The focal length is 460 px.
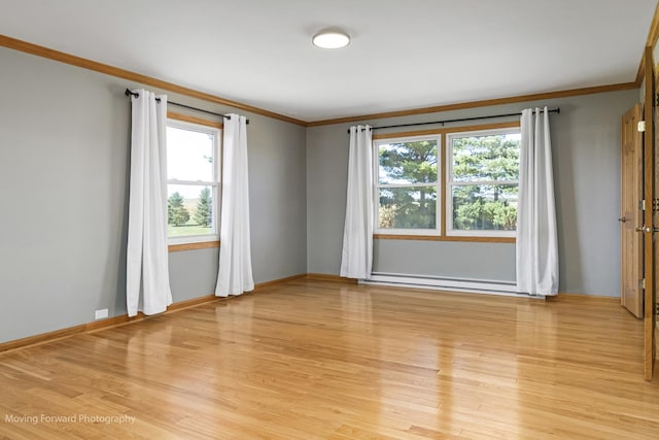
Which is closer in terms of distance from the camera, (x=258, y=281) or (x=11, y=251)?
(x=11, y=251)

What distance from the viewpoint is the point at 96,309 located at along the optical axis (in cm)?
434

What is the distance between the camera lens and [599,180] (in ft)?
17.8

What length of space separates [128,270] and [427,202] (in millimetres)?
4017

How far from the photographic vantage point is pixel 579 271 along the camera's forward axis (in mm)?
5504

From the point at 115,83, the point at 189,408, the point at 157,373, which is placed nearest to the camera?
the point at 189,408

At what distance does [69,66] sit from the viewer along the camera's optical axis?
4.12 meters

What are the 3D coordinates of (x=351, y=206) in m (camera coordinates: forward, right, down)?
(6.86, 0.33, -0.20)

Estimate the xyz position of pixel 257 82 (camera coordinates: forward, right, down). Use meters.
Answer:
(5.08, -0.79, -1.51)

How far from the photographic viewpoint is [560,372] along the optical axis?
3094 mm

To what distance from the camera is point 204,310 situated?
517 cm

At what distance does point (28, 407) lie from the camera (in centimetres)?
259

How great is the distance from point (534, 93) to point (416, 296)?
2.89 metres

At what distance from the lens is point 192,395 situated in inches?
108

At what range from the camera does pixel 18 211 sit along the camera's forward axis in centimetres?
375

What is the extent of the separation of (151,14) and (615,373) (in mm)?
4029

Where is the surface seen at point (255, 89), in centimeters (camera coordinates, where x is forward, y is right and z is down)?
(534, -86, -152)

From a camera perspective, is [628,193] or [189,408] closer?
[189,408]

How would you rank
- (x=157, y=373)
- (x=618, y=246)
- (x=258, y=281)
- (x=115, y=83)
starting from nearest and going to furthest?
(x=157, y=373) < (x=115, y=83) < (x=618, y=246) < (x=258, y=281)

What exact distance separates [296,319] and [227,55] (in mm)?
2633

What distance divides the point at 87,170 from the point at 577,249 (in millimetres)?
5435

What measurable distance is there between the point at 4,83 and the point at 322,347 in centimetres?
330

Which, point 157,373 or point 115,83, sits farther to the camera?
point 115,83
